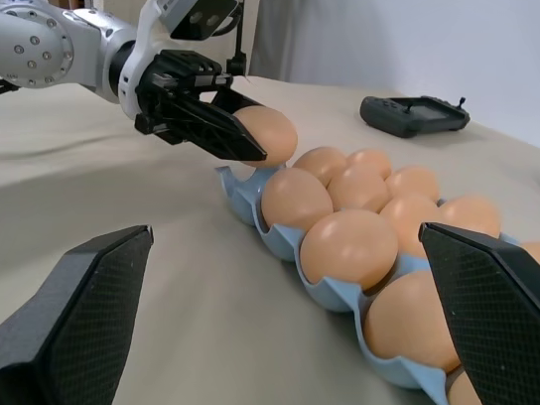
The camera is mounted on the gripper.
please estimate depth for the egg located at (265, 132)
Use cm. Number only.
25.5
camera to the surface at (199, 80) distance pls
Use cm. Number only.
27.3
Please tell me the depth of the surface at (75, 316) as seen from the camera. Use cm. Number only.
6.2
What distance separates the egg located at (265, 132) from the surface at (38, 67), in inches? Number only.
6.5
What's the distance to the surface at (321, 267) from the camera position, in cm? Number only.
19.0
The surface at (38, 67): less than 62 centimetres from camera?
Yes
